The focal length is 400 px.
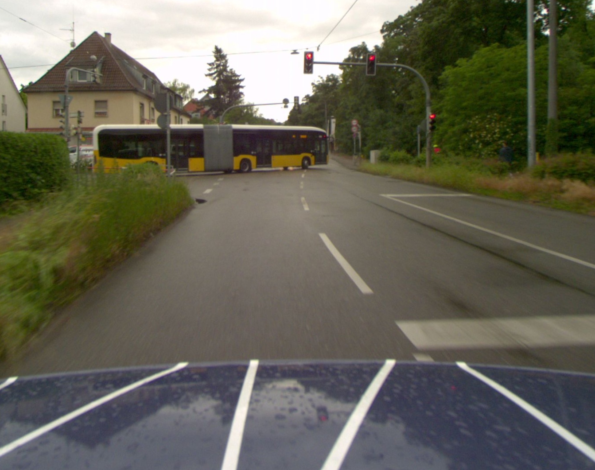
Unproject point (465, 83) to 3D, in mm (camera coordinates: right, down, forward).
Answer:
(10036, -9179, 24306)

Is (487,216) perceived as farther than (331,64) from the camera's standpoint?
No

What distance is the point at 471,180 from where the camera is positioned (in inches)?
583

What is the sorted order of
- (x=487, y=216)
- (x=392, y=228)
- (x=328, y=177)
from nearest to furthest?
(x=392, y=228)
(x=487, y=216)
(x=328, y=177)

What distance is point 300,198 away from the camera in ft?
45.3

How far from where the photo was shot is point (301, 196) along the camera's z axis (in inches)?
574

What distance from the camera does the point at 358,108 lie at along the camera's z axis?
57.7 metres

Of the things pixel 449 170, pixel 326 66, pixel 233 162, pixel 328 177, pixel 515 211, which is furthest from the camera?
pixel 233 162

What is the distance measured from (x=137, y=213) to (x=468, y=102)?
1009 inches

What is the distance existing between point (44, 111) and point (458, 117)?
35.4 meters

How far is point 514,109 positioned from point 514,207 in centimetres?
1852

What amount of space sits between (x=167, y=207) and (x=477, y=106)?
22.9 metres

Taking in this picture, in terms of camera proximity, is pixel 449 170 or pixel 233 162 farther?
pixel 233 162

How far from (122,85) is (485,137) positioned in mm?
29685

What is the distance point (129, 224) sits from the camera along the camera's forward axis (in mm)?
6200

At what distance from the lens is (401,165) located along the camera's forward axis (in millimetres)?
25018

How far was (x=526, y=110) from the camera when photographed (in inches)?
925

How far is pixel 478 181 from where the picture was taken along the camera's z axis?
565 inches

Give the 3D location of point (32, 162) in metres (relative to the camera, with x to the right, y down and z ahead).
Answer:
(-7.03, -1.85, 9.83)

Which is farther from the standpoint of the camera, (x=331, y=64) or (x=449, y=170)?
(x=331, y=64)

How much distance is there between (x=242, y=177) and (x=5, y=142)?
48.2 feet

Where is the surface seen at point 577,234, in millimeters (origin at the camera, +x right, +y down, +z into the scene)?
(5286, -100, 8485)

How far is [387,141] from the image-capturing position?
4285cm
